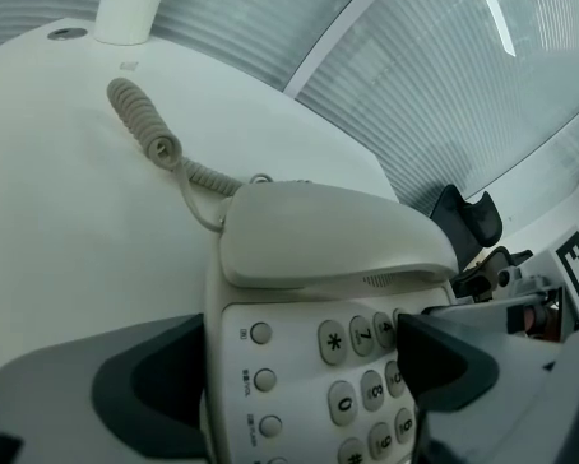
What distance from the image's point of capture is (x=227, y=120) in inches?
8.60

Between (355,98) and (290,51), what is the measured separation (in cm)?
19.1

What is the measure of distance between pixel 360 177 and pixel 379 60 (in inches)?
11.26

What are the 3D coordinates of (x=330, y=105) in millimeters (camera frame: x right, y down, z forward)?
(96, -311, 410)

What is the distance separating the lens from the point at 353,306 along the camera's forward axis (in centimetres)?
9.3

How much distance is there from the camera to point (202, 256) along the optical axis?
0.133m

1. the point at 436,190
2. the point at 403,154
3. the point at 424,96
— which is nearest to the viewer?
the point at 424,96

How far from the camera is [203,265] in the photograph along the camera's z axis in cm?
13.0

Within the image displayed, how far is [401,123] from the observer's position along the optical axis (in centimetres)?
44.7

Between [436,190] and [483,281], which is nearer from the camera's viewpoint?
[436,190]

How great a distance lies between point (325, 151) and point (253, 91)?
163mm

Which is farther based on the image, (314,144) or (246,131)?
(314,144)

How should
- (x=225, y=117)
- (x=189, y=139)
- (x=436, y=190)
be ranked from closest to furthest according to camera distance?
(x=189, y=139), (x=225, y=117), (x=436, y=190)

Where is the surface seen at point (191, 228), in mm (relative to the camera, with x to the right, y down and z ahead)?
(-73, -2, 138)

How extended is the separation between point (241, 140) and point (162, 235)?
146 millimetres

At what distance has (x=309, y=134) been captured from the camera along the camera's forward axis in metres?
0.312

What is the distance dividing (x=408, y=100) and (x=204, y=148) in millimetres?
518

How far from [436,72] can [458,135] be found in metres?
0.275

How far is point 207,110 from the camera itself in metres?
0.207

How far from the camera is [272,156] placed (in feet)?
0.764

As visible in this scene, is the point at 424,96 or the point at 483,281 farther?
the point at 483,281

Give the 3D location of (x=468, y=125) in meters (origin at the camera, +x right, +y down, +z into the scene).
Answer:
(0.584, -0.357, 0.427)

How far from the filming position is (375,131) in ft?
1.566
